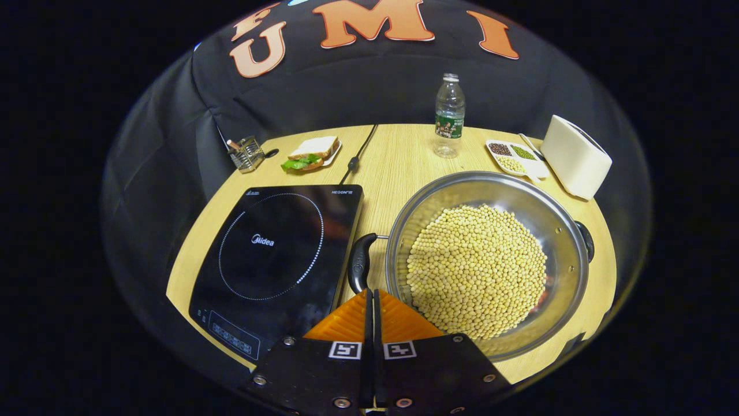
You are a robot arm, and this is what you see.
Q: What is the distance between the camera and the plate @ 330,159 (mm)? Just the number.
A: 395
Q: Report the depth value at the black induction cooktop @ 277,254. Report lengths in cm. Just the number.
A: 20.6
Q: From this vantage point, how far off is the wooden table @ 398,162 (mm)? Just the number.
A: 384
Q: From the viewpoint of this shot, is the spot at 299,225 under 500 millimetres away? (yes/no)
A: Yes.
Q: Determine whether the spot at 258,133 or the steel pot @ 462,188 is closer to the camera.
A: steel pot @ 462,188
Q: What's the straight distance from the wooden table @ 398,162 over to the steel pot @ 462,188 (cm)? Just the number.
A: 18.3
